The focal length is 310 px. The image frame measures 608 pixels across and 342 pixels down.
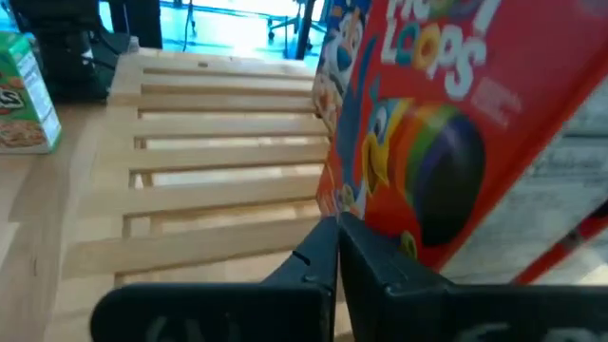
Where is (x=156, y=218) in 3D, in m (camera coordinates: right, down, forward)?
(-0.066, 0.021, 0.132)

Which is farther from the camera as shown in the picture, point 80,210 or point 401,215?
point 80,210

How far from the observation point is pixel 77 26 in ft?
1.288

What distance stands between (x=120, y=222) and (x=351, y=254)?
9.9 centimetres

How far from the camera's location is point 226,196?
14.6 centimetres

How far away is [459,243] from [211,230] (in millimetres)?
97

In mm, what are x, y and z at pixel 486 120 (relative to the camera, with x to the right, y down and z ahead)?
(38, -11, 65)

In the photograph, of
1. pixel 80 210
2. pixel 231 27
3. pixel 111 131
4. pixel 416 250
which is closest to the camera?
pixel 416 250

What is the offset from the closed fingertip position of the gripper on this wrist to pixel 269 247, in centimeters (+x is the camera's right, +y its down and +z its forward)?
(-2.8, 1.4, 2.2)

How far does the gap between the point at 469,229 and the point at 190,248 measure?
0.101 m

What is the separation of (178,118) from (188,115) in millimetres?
12

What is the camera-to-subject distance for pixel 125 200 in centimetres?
13.3

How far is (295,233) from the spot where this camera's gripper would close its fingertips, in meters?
0.036

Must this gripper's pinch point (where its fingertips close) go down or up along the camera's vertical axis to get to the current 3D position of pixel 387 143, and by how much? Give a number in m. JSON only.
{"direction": "up", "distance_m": 0.027}

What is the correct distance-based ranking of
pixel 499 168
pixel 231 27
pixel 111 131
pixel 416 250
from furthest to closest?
pixel 231 27 → pixel 111 131 → pixel 416 250 → pixel 499 168

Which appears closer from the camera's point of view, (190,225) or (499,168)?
(499,168)

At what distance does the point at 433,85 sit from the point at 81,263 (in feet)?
0.427

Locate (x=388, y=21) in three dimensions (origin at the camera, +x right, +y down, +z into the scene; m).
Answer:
(0.024, -0.046, 0.094)

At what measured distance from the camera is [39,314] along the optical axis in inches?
9.33

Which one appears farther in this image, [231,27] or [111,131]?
[231,27]

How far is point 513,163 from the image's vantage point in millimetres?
61

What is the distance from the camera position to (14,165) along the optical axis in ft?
1.089

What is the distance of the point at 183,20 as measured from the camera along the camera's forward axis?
2.896m

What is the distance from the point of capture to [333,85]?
0.635 ft

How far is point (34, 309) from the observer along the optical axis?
0.239m

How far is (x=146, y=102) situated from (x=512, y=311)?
0.672 ft

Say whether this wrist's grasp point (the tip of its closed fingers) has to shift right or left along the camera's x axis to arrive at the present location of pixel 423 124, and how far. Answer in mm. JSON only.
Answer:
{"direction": "right", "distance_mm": 20}
